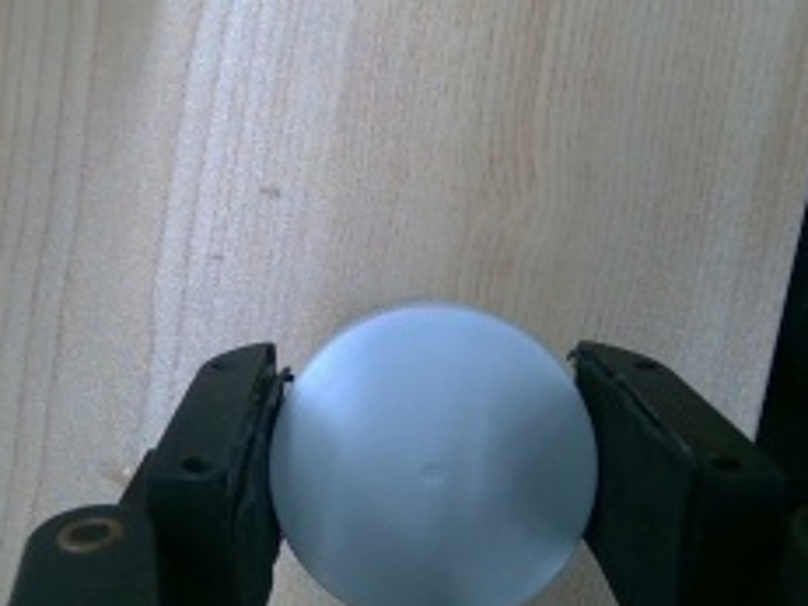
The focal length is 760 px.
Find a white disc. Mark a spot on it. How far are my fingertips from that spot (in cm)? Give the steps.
Where the fingertips would meet: pixel (411, 411), depth ~ 11.4 cm
White disc: pixel (431, 450), depth ~ 8.4 cm
Forward = object depth - fingertip depth = 8.4 - 11.4 = -3.0 cm
Right of the fingertips ~ 0.0 cm
Down from the fingertips ~ 0.2 cm
Total distance = sqrt(forward**2 + right**2 + down**2) = sqrt((-3.0)**2 + 0.0**2 + 0.2**2) = 3.0 cm
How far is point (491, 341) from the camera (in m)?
0.09
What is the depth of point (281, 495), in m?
0.09
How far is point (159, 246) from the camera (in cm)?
14.5
